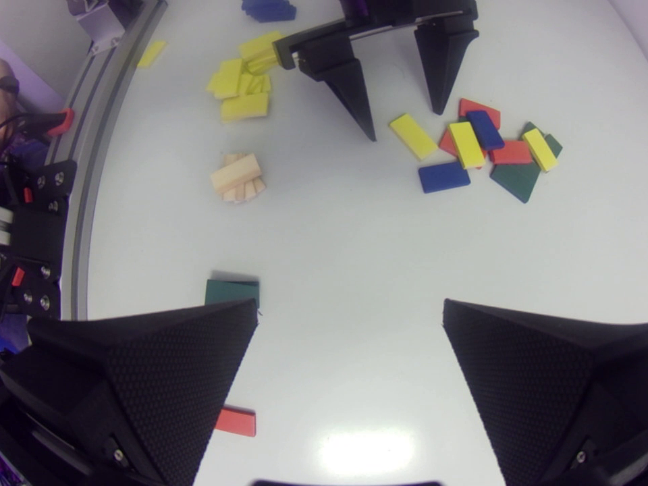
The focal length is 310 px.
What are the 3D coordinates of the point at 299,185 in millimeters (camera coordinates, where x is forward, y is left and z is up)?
(245, 20, 46)

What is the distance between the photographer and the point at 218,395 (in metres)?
0.084

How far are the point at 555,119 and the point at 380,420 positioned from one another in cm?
34.1

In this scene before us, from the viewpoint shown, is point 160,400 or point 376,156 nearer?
point 160,400

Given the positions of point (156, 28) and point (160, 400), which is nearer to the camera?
point (160, 400)

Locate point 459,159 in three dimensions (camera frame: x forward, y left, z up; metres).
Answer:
(0.238, -0.114, 0.071)

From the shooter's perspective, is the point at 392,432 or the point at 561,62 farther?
the point at 561,62

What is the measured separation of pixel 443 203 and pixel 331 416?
0.633ft

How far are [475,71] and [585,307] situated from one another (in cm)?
26.4

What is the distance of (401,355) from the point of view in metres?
0.220

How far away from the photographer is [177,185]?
0.830ft

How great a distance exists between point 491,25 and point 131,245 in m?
0.468

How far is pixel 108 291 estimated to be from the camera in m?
0.242

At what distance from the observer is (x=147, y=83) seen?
27.9cm

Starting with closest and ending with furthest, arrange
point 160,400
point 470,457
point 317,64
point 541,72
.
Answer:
point 160,400
point 317,64
point 470,457
point 541,72

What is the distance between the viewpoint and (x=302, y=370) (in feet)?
0.730

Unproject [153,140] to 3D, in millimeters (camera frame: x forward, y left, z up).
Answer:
(263, 173, 99)

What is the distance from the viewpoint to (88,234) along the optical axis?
0.811 feet

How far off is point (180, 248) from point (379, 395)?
0.200 m

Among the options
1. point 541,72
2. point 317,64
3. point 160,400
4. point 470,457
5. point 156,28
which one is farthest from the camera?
point 156,28

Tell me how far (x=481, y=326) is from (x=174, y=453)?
0.091 meters

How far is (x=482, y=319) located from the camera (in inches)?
3.03

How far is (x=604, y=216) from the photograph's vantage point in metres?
0.222
